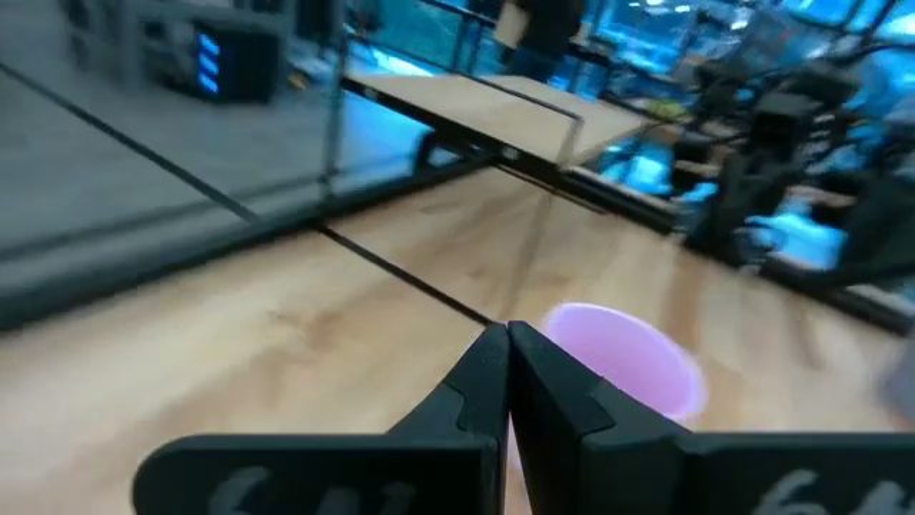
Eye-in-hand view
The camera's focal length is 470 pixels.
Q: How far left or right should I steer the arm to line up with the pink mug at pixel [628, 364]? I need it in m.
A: 0.092 m right
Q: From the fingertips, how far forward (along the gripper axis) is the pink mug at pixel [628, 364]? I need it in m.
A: 0.152 m
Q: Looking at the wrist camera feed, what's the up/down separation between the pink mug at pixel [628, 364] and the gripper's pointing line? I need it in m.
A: 0.102 m down
